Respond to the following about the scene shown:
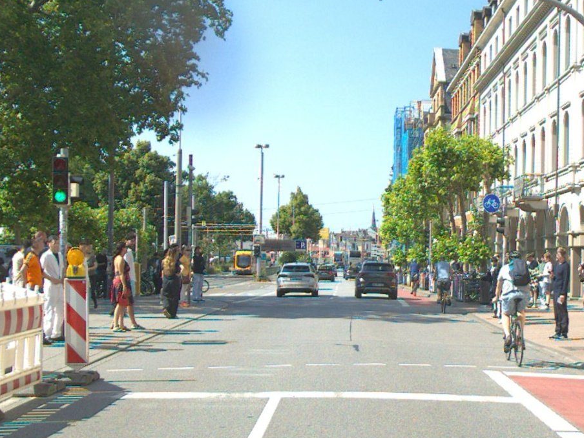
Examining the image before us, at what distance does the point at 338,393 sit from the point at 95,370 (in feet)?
11.4

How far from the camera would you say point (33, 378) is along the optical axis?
39.1 feet

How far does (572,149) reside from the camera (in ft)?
139

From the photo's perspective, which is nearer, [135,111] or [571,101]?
[135,111]

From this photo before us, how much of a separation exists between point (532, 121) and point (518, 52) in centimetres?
551

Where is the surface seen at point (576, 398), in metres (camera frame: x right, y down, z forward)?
(3.35, 2.00, 11.99)

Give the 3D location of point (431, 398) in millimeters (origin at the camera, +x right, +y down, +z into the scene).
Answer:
(1560, 1903, 11497)

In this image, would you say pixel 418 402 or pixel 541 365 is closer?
pixel 418 402

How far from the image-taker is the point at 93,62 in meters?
32.3

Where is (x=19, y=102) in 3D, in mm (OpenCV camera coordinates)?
(-8097, -3302, 32073)

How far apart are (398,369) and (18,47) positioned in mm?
21230

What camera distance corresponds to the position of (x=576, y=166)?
137 feet

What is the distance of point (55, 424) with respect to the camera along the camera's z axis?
998 cm

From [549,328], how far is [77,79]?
16.5m

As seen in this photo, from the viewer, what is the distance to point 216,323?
78.0 feet

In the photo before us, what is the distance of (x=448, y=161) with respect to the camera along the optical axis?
44.4 metres

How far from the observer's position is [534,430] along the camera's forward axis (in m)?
9.52

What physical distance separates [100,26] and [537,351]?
17954 millimetres

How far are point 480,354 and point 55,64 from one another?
19.3 metres

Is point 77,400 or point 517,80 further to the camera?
point 517,80

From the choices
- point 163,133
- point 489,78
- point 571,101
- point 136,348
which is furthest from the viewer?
point 489,78

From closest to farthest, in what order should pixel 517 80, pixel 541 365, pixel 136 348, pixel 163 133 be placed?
1. pixel 541 365
2. pixel 136 348
3. pixel 163 133
4. pixel 517 80

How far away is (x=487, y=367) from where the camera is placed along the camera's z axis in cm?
1496
